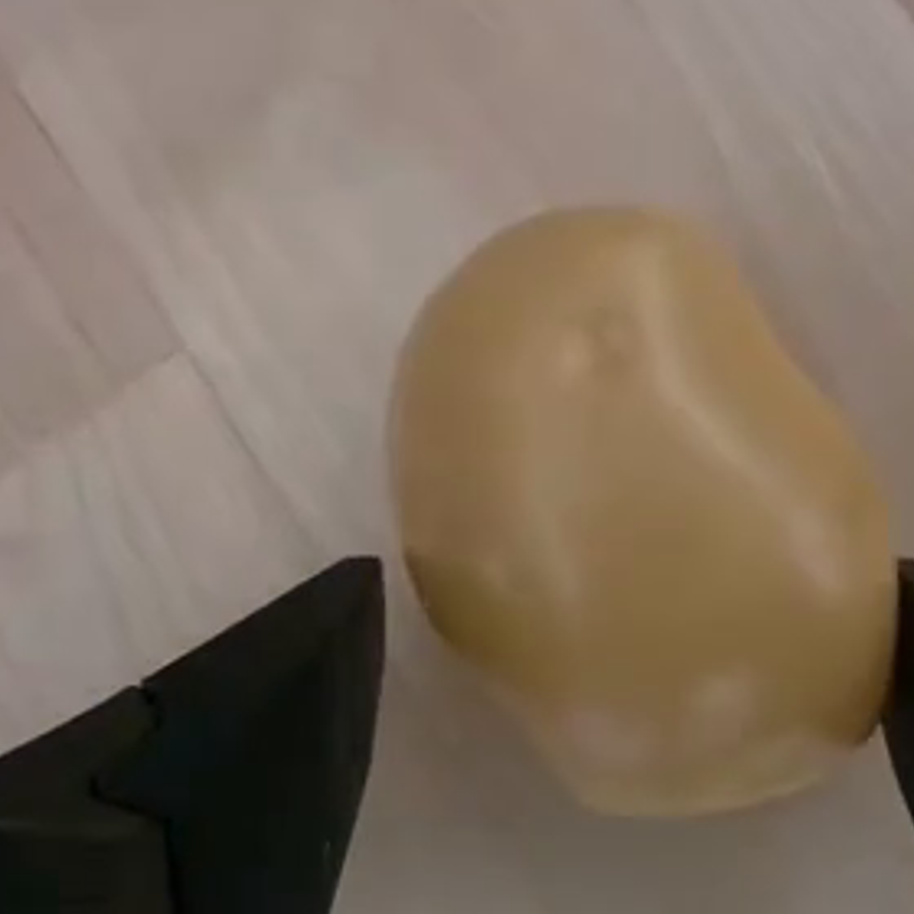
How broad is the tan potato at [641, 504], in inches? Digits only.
1.6
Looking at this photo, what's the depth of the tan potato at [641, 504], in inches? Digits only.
3.7
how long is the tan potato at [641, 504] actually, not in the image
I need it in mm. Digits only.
59
